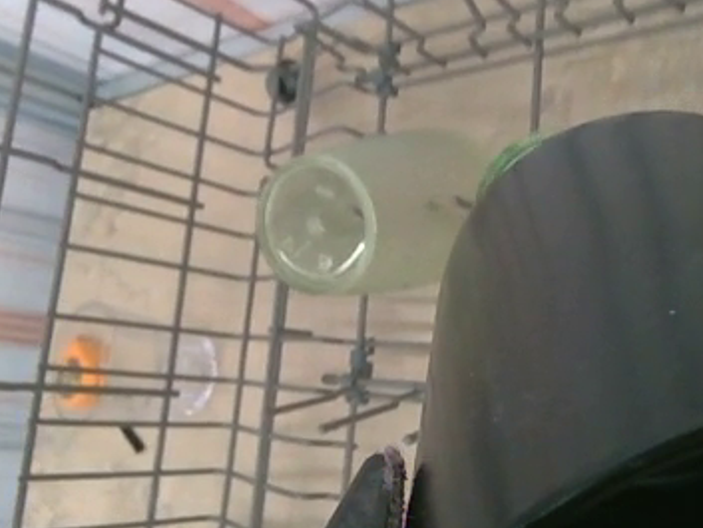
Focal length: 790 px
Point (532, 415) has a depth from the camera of 6.9 cm.
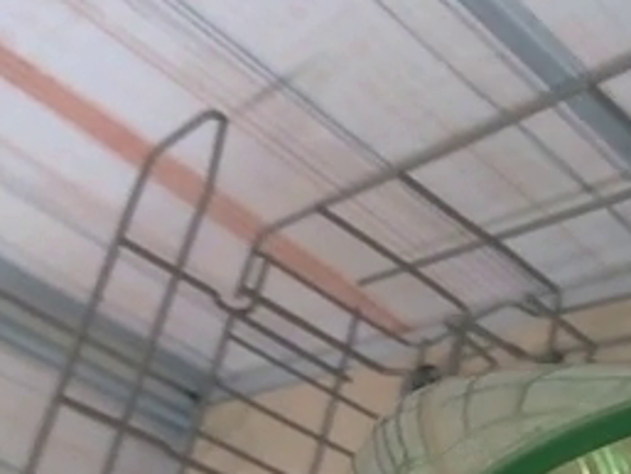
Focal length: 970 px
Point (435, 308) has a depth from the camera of 68.4 cm.
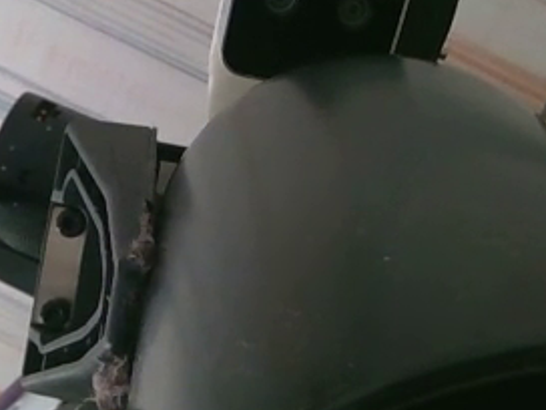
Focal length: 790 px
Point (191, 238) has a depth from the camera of 9.9 cm.
